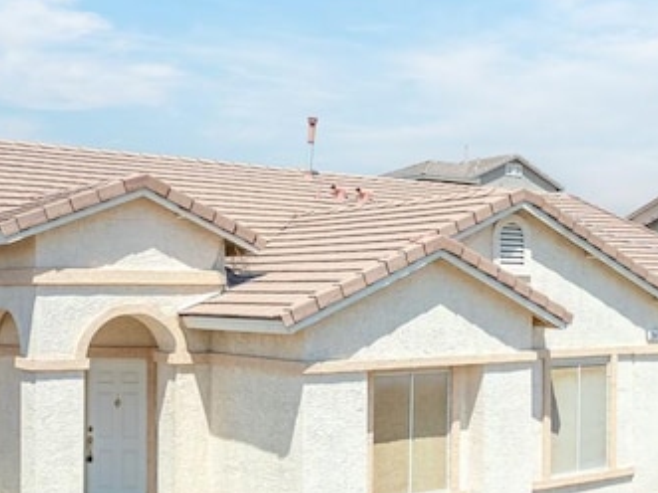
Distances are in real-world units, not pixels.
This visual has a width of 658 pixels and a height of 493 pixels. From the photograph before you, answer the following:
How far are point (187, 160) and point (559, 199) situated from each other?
26.6ft

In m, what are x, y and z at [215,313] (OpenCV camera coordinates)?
(-1.31, 0.78, 11.19)

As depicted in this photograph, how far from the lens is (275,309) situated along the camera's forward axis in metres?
10.5

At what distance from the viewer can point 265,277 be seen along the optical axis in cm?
1208

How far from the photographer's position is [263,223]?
49.2 feet

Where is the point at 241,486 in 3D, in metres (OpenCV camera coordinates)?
(-1.04, 2.86, 11.38)

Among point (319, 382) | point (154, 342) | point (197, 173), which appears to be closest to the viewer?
point (319, 382)

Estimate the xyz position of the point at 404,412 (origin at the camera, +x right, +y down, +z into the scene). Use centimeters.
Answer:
(91, 200, 1149)

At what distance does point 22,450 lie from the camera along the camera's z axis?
1089 cm

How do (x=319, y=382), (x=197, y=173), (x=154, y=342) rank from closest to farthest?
1. (x=319, y=382)
2. (x=154, y=342)
3. (x=197, y=173)

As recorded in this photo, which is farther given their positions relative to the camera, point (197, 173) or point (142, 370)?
point (197, 173)

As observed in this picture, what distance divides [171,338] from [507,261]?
4761 mm

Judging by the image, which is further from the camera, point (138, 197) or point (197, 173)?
point (197, 173)

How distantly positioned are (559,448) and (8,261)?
25.2 ft

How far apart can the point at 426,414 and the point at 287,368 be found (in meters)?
2.07

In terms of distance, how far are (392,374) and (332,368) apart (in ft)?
3.52

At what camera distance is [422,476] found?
11.6 m

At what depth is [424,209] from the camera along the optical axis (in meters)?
12.9

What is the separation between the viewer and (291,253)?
42.3 ft

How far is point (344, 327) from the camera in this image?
10.8 m

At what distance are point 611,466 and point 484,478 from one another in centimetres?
293

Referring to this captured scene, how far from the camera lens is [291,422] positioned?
416 inches
